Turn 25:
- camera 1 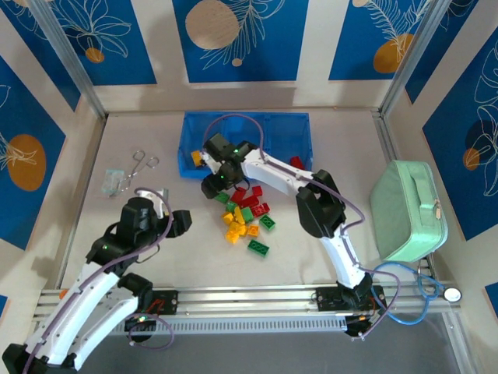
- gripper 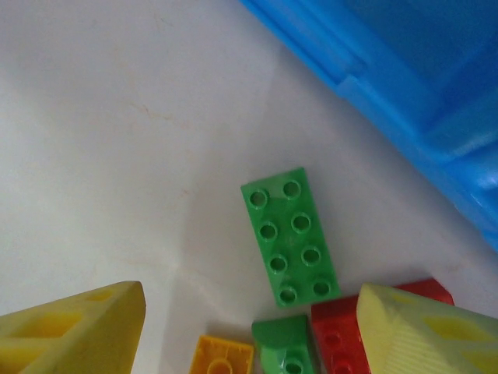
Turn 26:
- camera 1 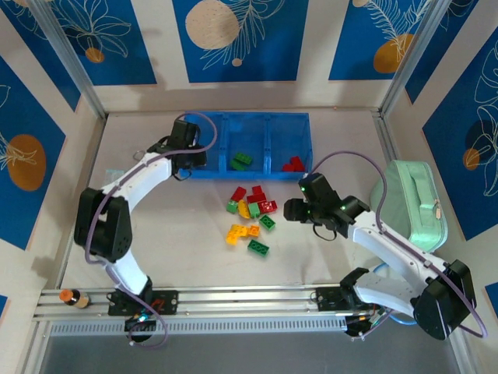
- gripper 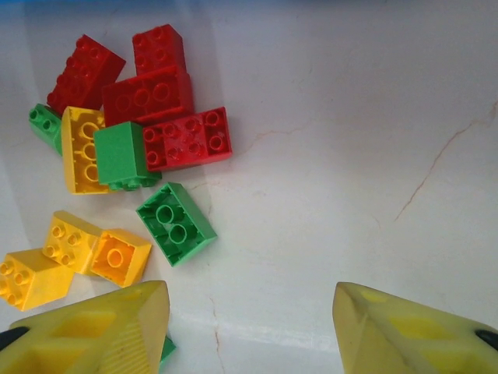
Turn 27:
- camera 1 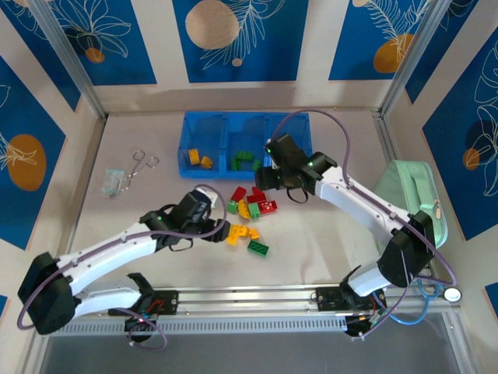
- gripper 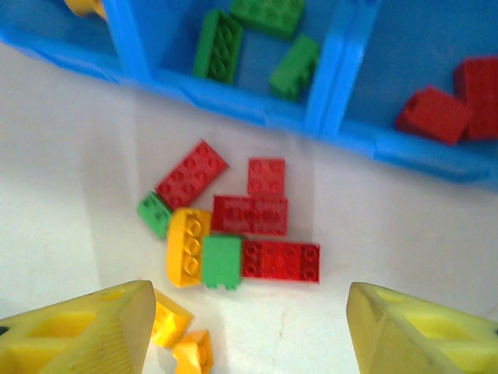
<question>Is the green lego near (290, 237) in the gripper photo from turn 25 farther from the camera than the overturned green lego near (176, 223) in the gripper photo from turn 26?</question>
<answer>No.</answer>
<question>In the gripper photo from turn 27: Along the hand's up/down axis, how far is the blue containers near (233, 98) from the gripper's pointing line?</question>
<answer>Up 28mm.</answer>
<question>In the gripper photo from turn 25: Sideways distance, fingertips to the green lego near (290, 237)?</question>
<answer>Right 18mm.</answer>
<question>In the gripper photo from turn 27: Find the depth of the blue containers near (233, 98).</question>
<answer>About 234mm.</answer>
